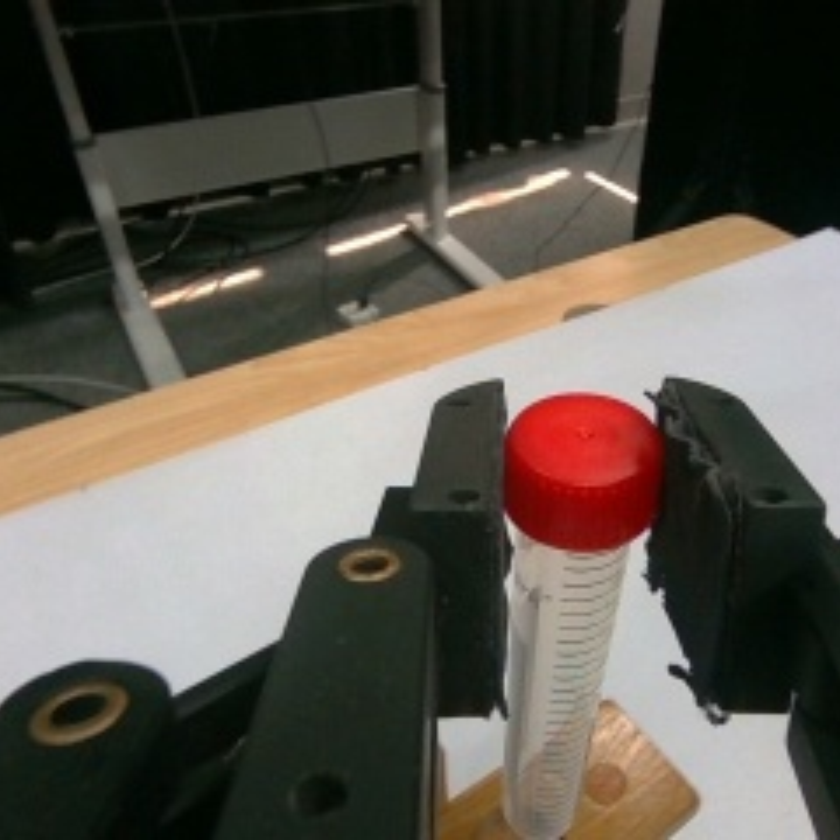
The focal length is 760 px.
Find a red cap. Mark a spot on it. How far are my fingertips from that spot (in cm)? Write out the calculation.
Where the fingertips would meet: at (576, 472), depth ≈ 11.4 cm
Red cap: at (579, 439), depth ≈ 9.0 cm
Ahead = object depth - fingertip depth = 9.0 - 11.4 = -2.4 cm
Right of the fingertips ≈ -0.2 cm
Down from the fingertips ≈ -0.5 cm
Straight-line distance = √(ahead² + right² + down²) = √((-2.4)² + (-0.2)² + (-0.5)²) = 2.5 cm
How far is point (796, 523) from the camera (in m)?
0.07
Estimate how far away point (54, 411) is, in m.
1.44
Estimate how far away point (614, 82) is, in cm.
258.3
